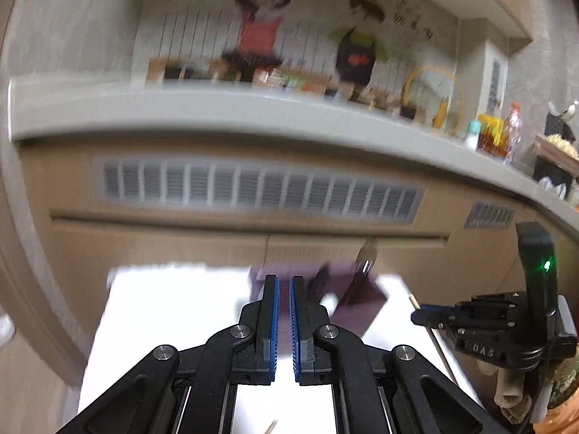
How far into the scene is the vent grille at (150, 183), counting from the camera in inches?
It's roughly 13.4 inches from the lens.
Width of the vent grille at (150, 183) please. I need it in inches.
2.9 inches, roughly.
